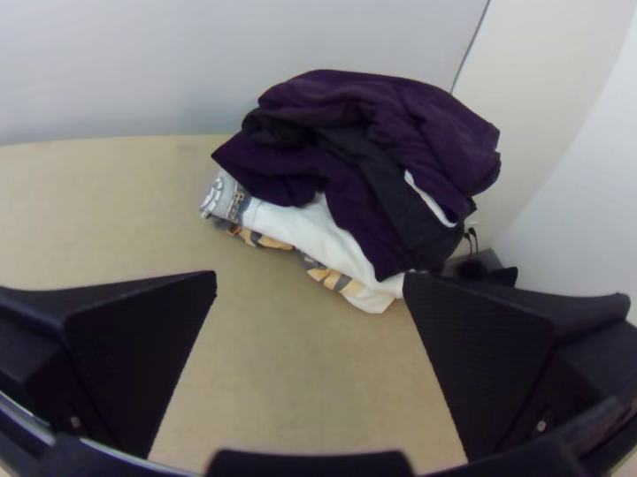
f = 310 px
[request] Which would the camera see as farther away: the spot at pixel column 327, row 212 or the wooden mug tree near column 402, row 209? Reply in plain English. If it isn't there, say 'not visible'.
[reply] not visible
[request] Where in the image can you see a rumpled dark purple garment? If it isn't there, say 'not visible'.
[reply] column 426, row 123
